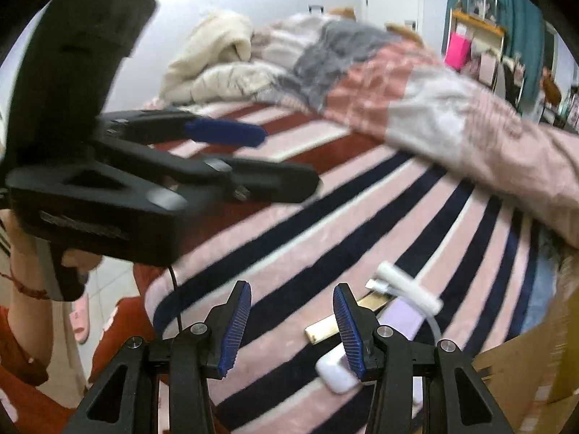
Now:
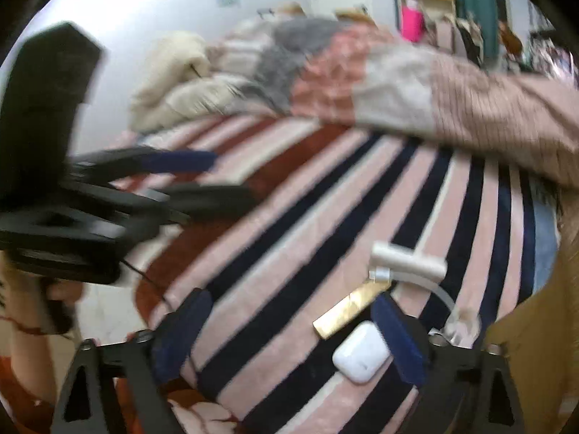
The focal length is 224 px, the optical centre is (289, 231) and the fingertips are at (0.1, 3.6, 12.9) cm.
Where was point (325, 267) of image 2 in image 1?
[328, 276]
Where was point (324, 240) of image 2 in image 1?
[332, 247]
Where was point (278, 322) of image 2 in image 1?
[272, 320]
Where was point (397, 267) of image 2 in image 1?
[396, 289]
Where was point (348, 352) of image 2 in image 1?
[332, 361]
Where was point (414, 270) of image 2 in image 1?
[412, 296]
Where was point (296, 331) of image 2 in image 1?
[288, 331]
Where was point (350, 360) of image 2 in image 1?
[332, 369]
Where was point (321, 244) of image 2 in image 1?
[328, 250]
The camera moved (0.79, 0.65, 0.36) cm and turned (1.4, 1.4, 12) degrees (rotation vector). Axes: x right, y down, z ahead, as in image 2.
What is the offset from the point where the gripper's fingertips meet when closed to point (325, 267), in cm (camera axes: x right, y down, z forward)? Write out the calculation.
In image 1: (328, 276)
Lens distortion: small
Corrected for the turn = (328, 276) rotated by (-1.4, -1.4, -12) degrees = (332, 273)
Disparity in x = 332 - 325 = 7 px, too small to triangulate
Depth ≈ 23.5 cm
Right of the camera = (x - centre x) * depth / focal length = (325 - 289) * 23.5 / 224 = 3.8 cm
Down from the camera = (y - centre y) * depth / focal length = (267 - 231) * 23.5 / 224 = 3.8 cm
From the fingertips = (right, down, depth) - fingertips = (3.8, 3.8, 23.5) - (0.1, 3.6, 12.9) = (3.7, 0.2, 10.6) cm
Between the fingers? no
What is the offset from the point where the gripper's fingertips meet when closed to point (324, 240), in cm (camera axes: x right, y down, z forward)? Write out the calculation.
In image 1: (332, 247)
Lens distortion: small
Corrected for the turn = (332, 247) rotated by (-1.4, -1.4, -12) degrees = (329, 244)
Disparity in x = 329 - 324 = 5 px, too small to triangulate
Depth ≈ 25.6 cm
Right of the camera = (x - centre x) * depth / focal length = (324 - 289) * 25.6 / 224 = 4.0 cm
Down from the camera = (y - centre y) * depth / focal length = (240 - 231) * 25.6 / 224 = 1.0 cm
From the fingertips = (right, down, depth) - fingertips = (4.0, 1.0, 25.6) - (0.1, 3.6, 12.9) = (3.9, -2.6, 12.7) cm
Between the fingers? no
